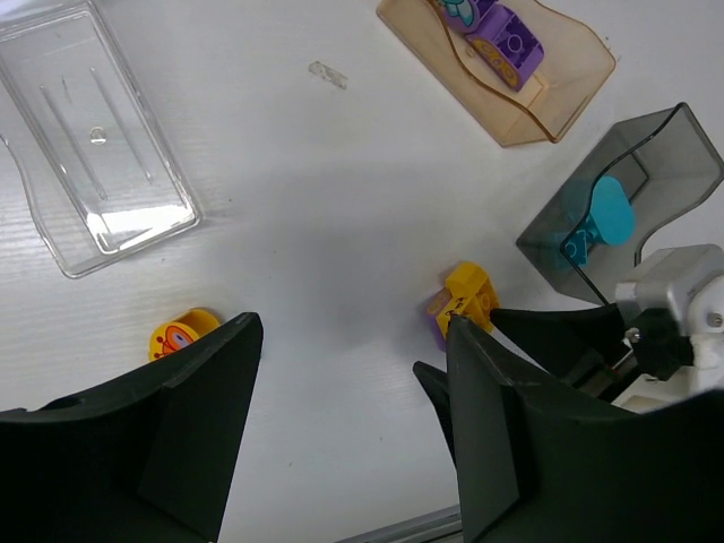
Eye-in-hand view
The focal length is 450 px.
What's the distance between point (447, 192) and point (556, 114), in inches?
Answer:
approx 4.0 in
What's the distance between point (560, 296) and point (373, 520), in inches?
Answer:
approx 10.4 in
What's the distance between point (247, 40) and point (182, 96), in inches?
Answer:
approx 2.4 in
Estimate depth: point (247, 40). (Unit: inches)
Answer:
It's 12.2 in away.
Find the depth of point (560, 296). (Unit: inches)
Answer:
16.3 in or so.
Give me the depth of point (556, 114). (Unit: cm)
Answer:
Close to 34.3 cm.
